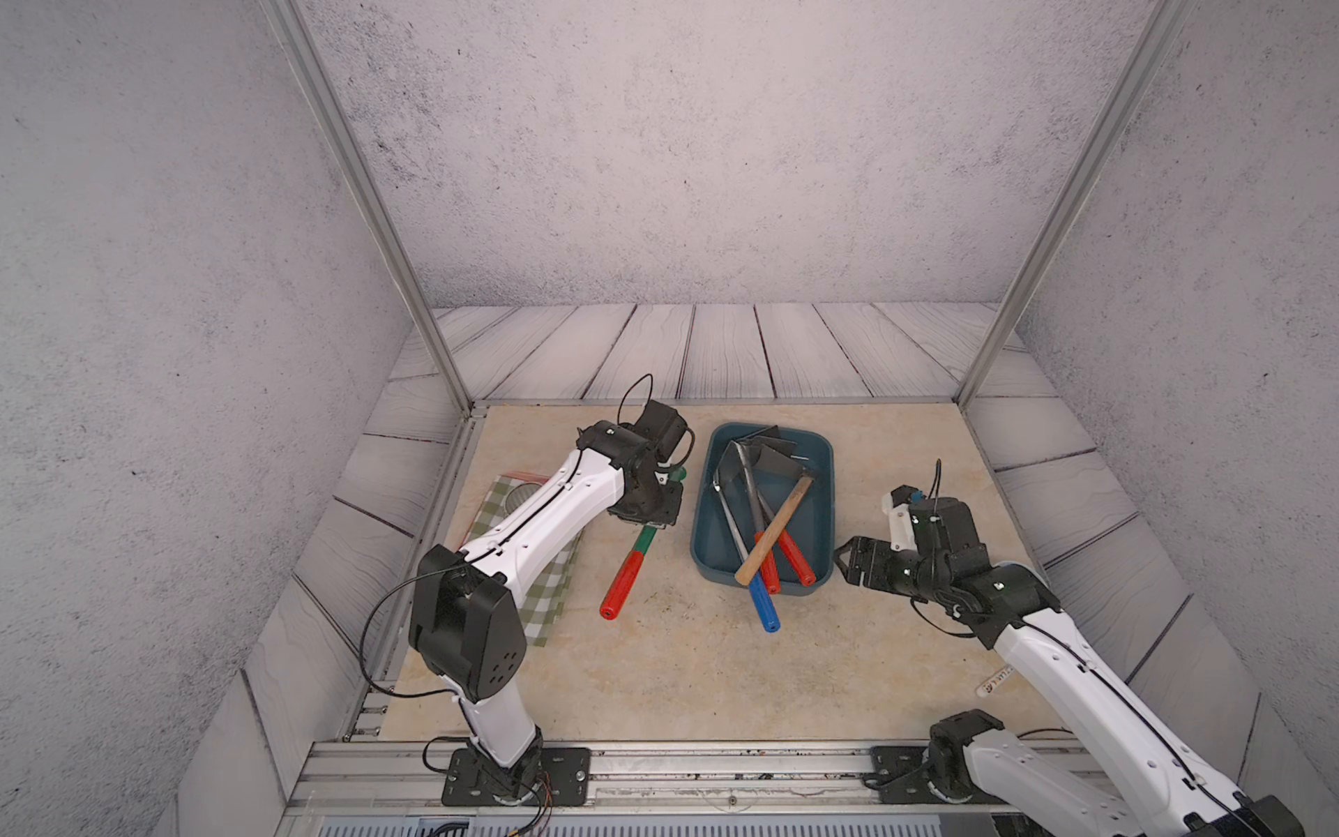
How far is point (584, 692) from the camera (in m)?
0.828
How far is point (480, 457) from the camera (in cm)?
114.2
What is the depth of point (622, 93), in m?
0.799
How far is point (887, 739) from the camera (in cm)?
78.6
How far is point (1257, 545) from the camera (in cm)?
62.9
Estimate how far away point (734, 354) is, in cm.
117.4
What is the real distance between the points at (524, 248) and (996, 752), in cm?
104.5
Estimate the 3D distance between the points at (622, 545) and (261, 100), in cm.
83.1
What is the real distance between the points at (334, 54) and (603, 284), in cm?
51.0
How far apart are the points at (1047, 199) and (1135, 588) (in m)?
0.655
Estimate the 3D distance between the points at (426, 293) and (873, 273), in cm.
88.4
